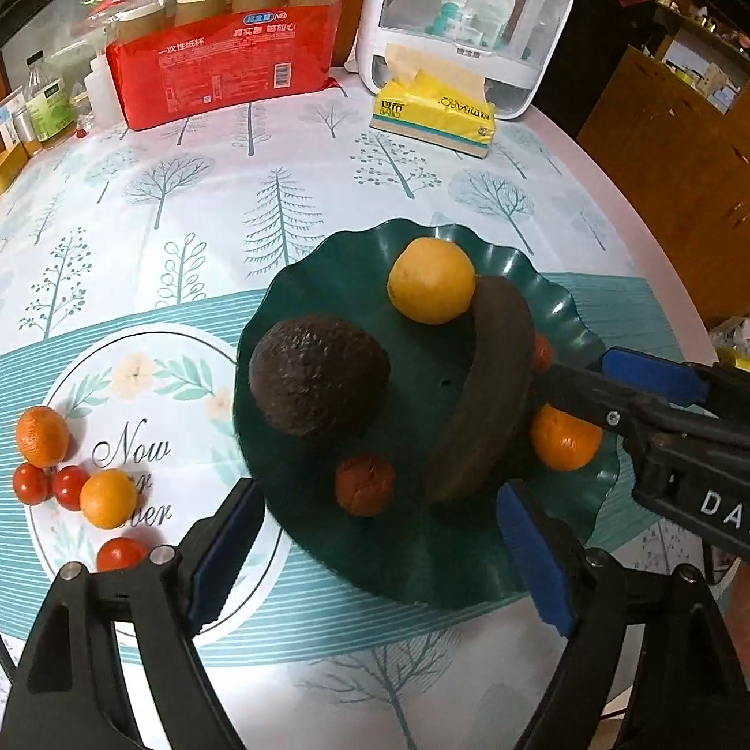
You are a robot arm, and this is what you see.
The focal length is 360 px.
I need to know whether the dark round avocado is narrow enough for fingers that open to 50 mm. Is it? Nope
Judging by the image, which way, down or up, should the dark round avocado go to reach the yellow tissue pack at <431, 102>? Up
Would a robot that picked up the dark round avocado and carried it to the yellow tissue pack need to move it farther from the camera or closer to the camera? Farther
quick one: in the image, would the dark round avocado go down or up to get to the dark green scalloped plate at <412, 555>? Down
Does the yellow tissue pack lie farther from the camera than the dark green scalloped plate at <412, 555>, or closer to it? Farther
